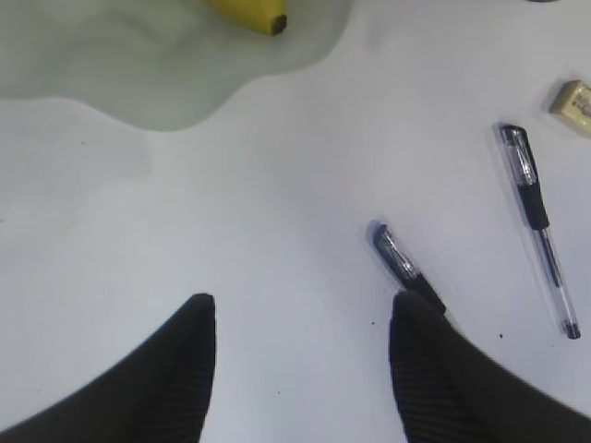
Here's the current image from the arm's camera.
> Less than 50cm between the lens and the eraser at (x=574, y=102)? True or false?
true
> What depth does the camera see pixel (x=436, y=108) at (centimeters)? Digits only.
26.4
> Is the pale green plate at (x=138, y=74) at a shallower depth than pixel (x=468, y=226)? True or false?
true
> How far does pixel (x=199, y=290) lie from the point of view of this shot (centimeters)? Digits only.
26.1
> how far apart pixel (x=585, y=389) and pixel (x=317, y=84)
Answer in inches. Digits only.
11.1
